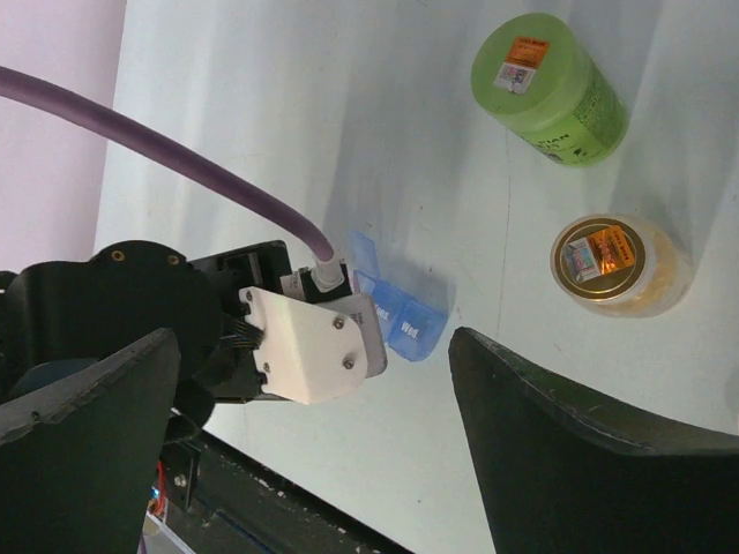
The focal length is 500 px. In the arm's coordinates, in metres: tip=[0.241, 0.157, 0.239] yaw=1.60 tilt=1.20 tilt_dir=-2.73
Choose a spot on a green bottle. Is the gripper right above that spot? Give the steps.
Green bottle: pixel (540, 87)
Spot straight below the gripper: (564, 348)
Error right in the image: about 0.034 m, after correcting for the viewing angle (in raw pixels, the point is left of the landing spot)
Error up in the image: about 0.116 m
Image right, in the arm's axes = (cos(yaw), sin(yaw)) = (cos(1.60), sin(1.60)) = (-0.029, 1.000)
Image up, in the arm's axes = (-sin(yaw), cos(yaw)) = (-1.000, -0.029)
Move = error right * image right + error up * image up = 0.034 * (-0.029, 1.000) + 0.116 * (-1.000, -0.029) = (-0.117, 0.031) m
New position = tip + move = (0.241, 0.157) + (-0.117, 0.031) = (0.124, 0.188) m
Distance to move = sqrt((-0.117)^2 + 0.031^2) = 0.121 m
Lined up (within 0.02 m)? 0.121 >= 0.02, so no
